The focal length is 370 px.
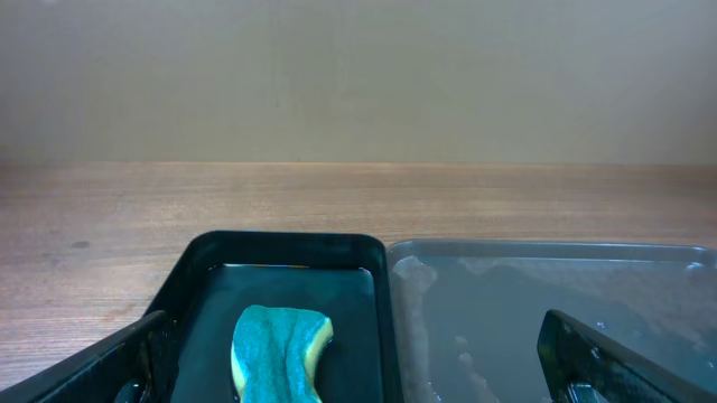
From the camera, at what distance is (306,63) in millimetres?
531

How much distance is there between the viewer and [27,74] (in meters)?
0.505

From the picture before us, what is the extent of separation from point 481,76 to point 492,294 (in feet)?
1.188

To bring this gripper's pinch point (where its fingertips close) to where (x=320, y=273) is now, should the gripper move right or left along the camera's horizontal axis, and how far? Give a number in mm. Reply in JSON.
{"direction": "left", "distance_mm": 36}

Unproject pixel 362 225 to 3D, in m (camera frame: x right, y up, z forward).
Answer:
(0.005, -0.028, 0.452)

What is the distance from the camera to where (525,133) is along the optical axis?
2.042 feet

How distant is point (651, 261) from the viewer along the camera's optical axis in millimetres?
408

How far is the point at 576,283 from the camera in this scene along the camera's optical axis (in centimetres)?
36.8

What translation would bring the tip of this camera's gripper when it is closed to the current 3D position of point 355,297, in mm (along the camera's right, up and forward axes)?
(-2, -54, 244)

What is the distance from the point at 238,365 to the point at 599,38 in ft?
2.149

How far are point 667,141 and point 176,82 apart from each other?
844mm

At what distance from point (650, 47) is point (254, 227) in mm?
658

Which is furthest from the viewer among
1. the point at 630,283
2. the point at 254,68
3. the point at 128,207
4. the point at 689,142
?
the point at 689,142

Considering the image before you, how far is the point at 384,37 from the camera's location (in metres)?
0.522

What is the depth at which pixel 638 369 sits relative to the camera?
0.210 feet

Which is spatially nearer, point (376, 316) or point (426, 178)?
point (376, 316)

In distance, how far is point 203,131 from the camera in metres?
0.570

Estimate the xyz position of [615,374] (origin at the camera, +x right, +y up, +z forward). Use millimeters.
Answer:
(48, -32, 68)

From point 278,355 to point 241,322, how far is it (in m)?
0.041

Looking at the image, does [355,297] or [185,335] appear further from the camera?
[355,297]

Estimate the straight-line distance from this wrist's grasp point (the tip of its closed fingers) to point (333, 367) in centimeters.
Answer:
20.2

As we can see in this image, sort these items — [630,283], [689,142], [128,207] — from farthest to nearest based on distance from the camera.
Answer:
[689,142] > [128,207] > [630,283]

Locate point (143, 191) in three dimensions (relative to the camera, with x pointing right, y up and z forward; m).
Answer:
(-0.298, 0.015, 0.502)

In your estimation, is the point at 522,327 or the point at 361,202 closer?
the point at 522,327

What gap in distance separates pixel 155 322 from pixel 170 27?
0.527 m

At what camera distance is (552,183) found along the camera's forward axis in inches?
23.05

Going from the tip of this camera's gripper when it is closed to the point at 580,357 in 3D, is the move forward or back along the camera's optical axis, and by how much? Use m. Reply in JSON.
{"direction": "back", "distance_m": 0.018}
